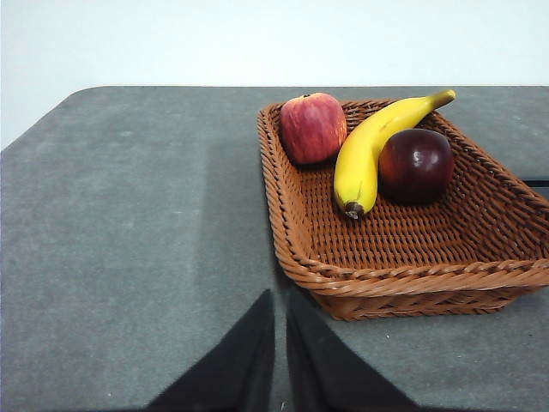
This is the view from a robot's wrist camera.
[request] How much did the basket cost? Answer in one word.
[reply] Unknown
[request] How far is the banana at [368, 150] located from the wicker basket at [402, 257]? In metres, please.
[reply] 0.114 m
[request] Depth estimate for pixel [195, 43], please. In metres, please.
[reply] 0.663 m
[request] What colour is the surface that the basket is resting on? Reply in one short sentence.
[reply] The surface is dark grey.
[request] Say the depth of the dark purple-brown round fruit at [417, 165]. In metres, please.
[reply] 0.333 m
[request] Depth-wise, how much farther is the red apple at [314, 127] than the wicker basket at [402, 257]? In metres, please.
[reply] 0.077 m
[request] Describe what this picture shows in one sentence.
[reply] A woven basket holding a banana and two round fruits sits on a grey surface, with a pale wall behind it.
